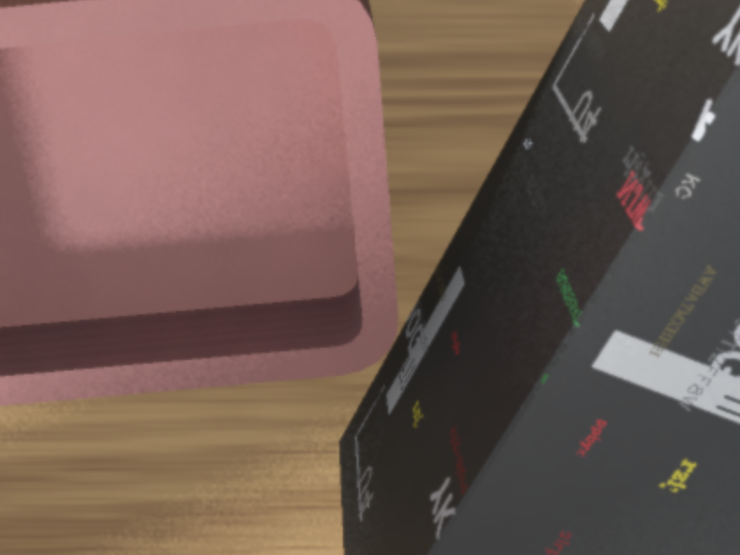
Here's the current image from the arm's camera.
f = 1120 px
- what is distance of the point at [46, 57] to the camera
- 9.4 inches.
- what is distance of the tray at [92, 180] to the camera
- 10.0 inches.
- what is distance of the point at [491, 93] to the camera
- 9.9 inches.
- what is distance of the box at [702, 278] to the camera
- 7.4 inches.
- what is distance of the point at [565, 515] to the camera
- 8.3 inches.
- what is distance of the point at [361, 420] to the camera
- 11.2 inches.
